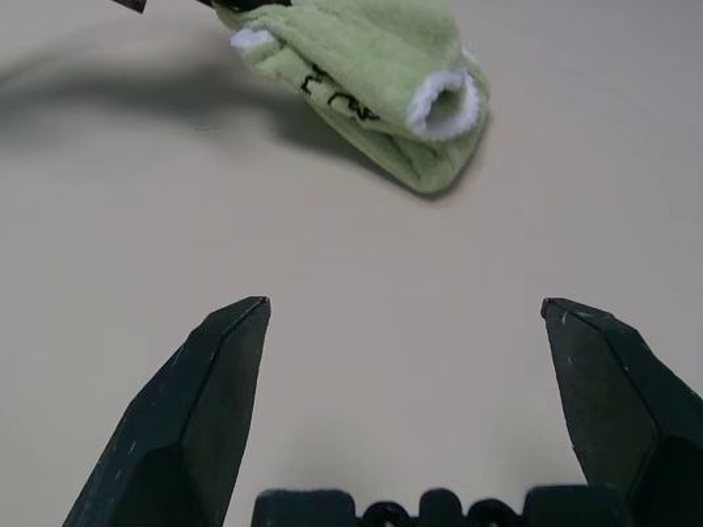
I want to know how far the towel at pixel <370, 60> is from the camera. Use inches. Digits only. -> 10.4
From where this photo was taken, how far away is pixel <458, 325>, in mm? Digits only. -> 229
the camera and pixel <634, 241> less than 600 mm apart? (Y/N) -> Y
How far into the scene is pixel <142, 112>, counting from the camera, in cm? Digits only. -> 31.0
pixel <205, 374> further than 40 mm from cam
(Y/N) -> Y
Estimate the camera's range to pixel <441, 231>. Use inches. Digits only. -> 10.7
